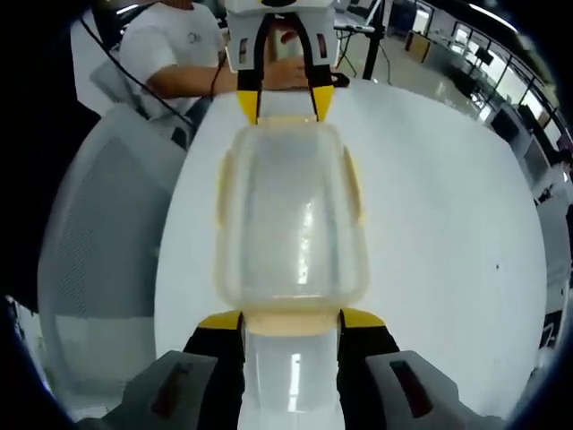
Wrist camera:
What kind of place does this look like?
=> It looks like an office or workspace with a white table, chairs and desks further back.
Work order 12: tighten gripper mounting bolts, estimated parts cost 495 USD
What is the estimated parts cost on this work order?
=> 495 USD
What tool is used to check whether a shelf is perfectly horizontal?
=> A spirit level
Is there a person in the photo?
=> Yes, partly in view.
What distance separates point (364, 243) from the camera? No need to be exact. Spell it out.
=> twenty-two centimetres
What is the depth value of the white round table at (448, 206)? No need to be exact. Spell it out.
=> twenty-four centimetres
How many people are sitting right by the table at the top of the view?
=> One
